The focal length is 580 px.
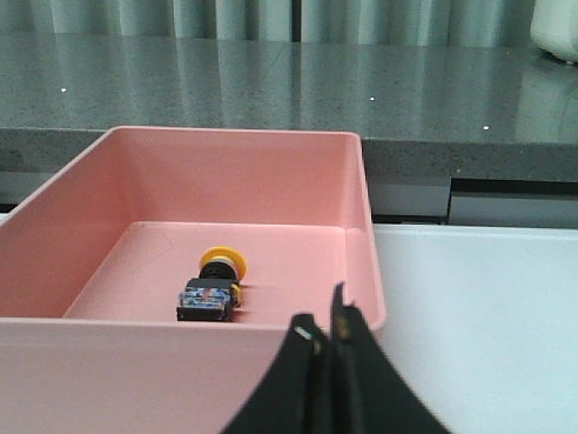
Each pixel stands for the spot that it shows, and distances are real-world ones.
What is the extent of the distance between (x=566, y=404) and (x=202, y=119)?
42.4cm

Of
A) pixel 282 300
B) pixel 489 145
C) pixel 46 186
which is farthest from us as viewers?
pixel 489 145

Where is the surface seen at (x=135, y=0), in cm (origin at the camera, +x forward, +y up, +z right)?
(113.8, 42.2, -29.8)

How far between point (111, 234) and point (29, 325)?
26.5 cm

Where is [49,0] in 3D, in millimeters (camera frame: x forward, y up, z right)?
(1155, 425, -468)

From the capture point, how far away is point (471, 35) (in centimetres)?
112.7

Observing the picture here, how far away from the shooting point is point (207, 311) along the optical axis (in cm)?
41.5

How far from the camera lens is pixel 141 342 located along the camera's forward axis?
0.288m

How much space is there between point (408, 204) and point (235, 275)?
0.229 metres

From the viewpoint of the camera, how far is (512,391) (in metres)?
0.389

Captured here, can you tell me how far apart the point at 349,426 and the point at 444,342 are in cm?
37.9

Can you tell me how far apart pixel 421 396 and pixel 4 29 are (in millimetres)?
1151

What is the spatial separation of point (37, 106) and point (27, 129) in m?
0.077

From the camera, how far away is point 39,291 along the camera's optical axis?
0.424m

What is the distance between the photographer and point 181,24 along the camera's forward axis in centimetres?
114.5

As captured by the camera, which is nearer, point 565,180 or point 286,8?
point 565,180

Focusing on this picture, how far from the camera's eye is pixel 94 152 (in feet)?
1.689

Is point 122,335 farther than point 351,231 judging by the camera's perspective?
No

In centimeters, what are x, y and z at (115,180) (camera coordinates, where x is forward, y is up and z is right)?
(55.8, 3.5, -16.4)

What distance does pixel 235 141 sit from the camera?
56.2 cm

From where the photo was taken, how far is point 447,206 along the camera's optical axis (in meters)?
0.606

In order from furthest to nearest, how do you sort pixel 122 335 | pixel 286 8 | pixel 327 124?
pixel 286 8 > pixel 327 124 > pixel 122 335
